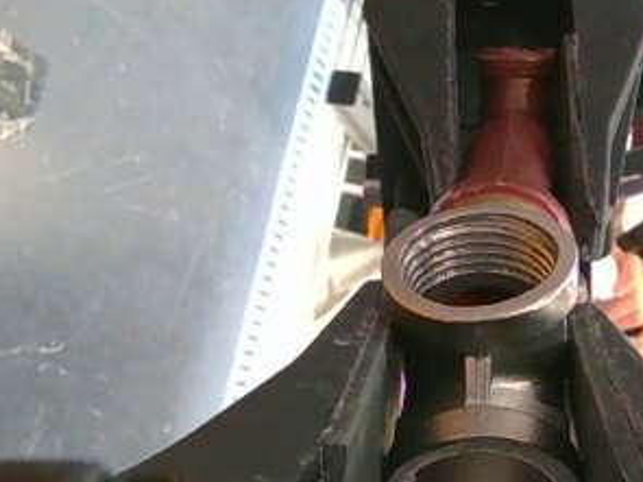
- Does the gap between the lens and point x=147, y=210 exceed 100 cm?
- No
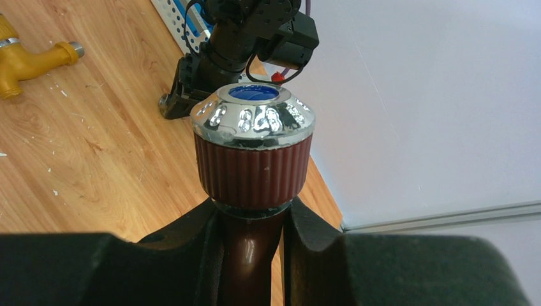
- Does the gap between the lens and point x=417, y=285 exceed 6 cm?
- No
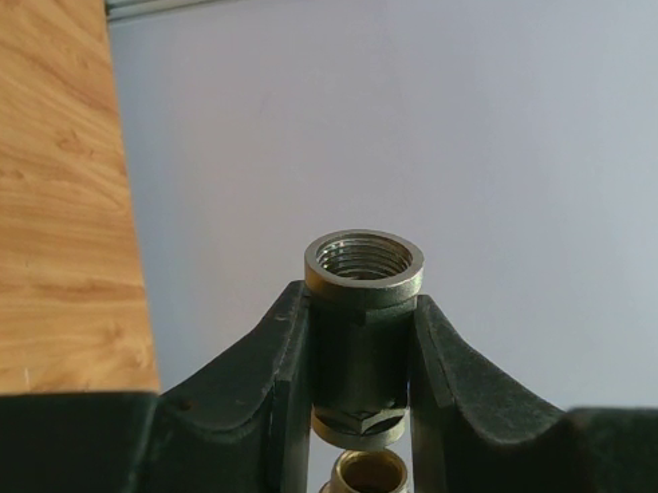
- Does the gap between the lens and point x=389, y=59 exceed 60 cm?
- Yes
